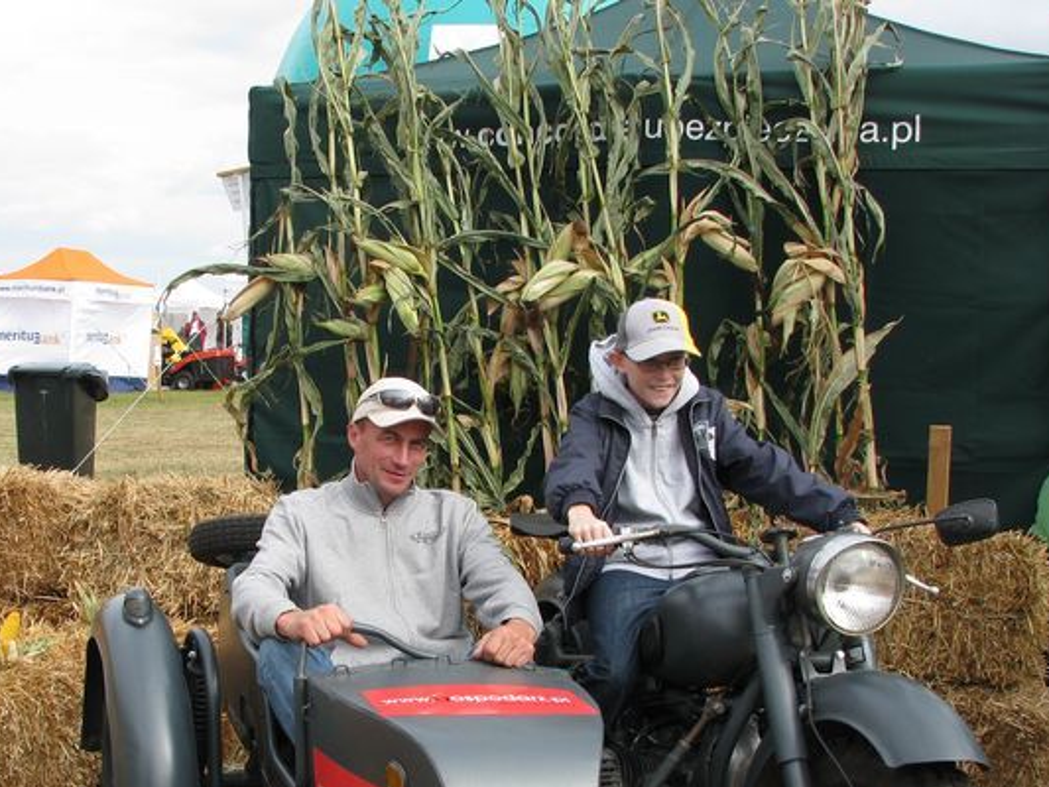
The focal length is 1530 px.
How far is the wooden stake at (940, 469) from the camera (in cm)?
530.9
